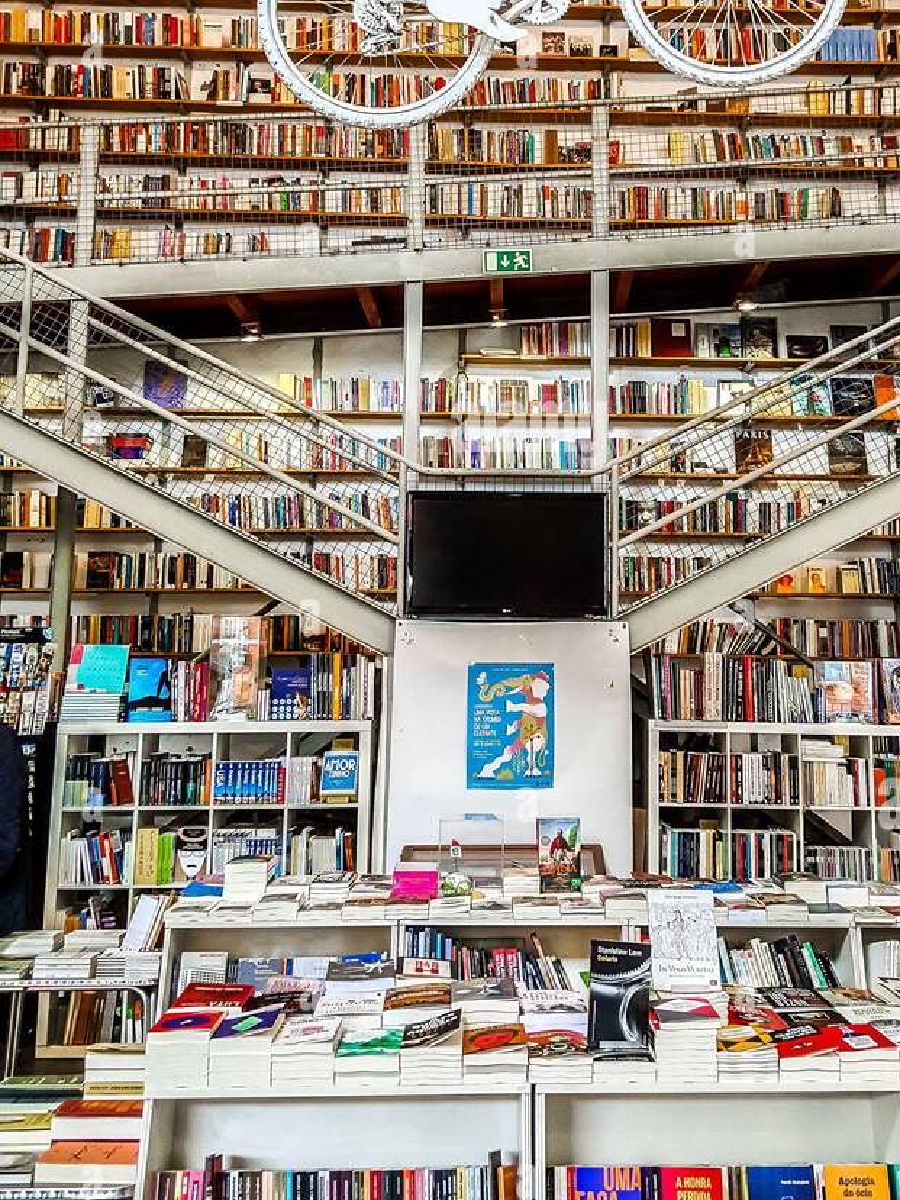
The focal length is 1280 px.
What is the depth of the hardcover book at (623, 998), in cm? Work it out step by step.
Opposite edges: (619, 941), (619, 1056)
Real span: about 20.7 cm
Apparent span = 1056 - 941 = 115 px
Depth = focal length * real span / apparent span = 1280 * 20.7 / 115 = 230.4 cm
